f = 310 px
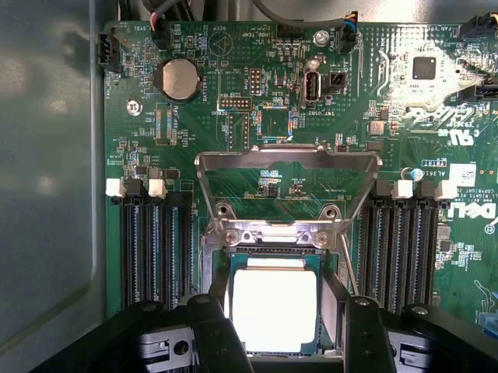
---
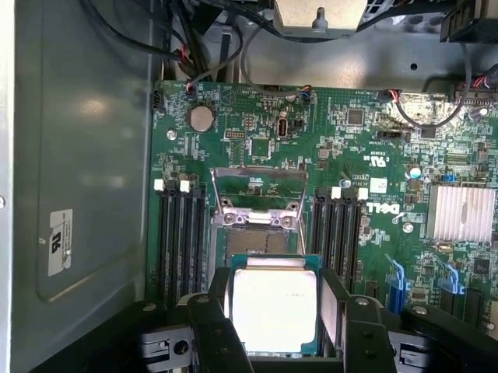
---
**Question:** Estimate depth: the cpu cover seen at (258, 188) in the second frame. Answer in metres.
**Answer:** Approx. 0.248 m.

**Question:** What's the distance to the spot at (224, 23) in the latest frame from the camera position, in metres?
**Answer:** Approx. 0.254 m.

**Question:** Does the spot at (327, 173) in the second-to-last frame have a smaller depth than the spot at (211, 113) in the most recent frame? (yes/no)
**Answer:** Yes.

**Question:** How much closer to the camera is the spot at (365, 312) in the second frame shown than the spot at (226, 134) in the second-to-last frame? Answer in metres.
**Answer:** 0.059 m.

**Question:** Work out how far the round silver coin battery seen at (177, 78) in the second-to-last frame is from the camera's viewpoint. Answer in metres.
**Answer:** Approx. 0.151 m.

